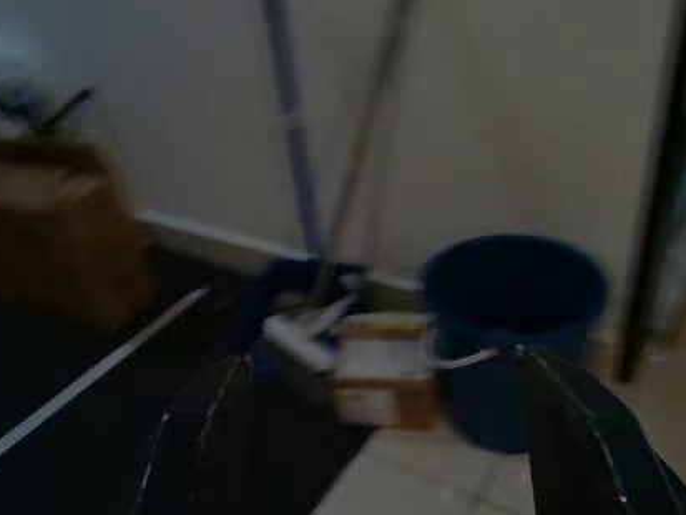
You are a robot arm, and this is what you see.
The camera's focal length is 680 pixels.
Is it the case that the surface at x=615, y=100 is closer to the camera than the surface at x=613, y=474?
no

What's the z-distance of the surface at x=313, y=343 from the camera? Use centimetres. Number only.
119.2

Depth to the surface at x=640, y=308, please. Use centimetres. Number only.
109.5

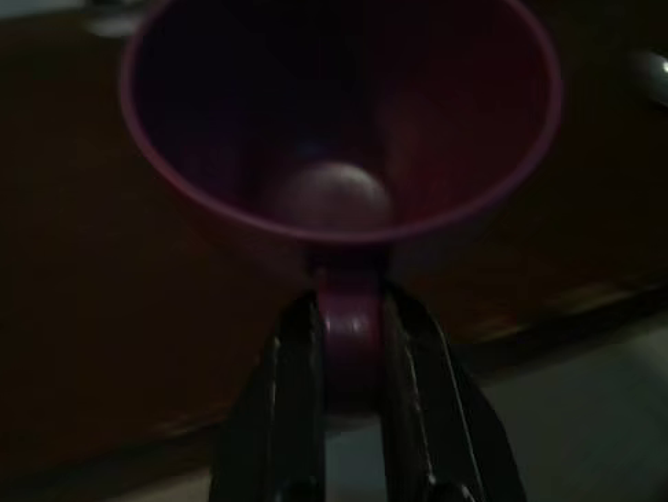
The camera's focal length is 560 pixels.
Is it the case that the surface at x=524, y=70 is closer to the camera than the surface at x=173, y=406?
yes

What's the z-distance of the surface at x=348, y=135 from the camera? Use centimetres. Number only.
16.2

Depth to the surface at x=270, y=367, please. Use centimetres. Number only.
8.3

